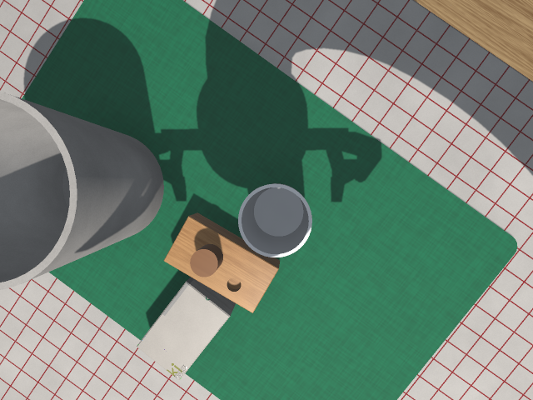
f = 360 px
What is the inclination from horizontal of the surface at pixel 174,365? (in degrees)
0°
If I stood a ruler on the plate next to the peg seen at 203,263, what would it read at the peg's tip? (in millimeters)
20 millimeters
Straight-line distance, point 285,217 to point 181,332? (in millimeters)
118 millimeters
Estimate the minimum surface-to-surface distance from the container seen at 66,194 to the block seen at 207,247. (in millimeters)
28 millimeters
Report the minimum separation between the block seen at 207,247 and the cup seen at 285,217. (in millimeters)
12 millimeters
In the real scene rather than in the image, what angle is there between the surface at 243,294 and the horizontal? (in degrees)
1°
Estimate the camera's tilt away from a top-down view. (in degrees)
5°
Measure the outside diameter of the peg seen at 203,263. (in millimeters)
20 millimeters
